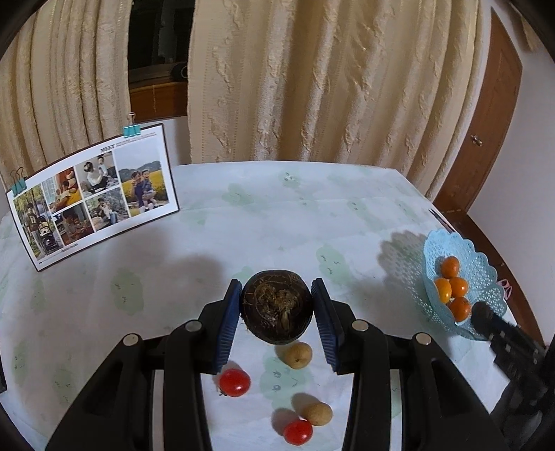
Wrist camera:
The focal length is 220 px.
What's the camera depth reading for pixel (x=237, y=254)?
283 mm
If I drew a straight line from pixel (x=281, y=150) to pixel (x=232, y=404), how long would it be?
705 mm
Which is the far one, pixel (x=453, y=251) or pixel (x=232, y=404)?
pixel (x=453, y=251)
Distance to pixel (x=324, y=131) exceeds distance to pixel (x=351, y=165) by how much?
180 mm
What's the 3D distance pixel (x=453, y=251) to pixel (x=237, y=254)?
385 mm
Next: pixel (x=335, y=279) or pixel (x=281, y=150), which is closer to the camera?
pixel (x=335, y=279)
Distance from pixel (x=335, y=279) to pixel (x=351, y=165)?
335 mm
